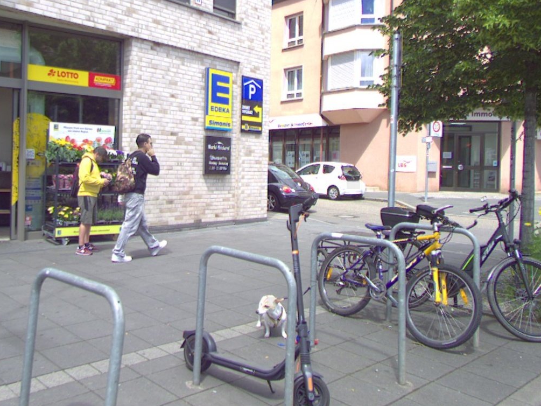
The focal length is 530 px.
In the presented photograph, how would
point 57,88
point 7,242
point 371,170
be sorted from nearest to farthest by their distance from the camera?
point 7,242, point 57,88, point 371,170

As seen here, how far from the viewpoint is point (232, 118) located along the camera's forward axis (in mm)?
11923

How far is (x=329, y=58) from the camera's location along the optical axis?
87.4 feet

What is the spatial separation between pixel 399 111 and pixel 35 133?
19.3 feet

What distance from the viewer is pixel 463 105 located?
7480 mm

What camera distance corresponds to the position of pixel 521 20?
5228mm

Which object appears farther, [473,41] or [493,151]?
[493,151]

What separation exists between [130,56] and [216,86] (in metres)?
2.25

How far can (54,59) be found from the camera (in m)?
10.8

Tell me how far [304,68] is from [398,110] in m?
22.2

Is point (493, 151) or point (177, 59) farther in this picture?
point (493, 151)

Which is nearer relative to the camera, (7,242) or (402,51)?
(402,51)

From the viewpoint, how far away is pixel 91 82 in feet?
30.5

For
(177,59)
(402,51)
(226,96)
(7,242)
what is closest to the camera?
(402,51)

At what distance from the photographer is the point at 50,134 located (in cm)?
864

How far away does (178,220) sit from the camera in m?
10.8

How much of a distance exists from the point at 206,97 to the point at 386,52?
16.4 feet

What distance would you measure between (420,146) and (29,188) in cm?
1864

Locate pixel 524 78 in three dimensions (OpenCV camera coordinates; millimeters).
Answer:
(2808, -1363, 6544)

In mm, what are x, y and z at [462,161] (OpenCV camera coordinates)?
(8816, -1928, 27001)

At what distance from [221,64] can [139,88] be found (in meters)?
2.46

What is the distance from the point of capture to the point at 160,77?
1013 cm

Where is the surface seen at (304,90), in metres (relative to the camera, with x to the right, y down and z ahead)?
(1.70, -5.62, 28.19)
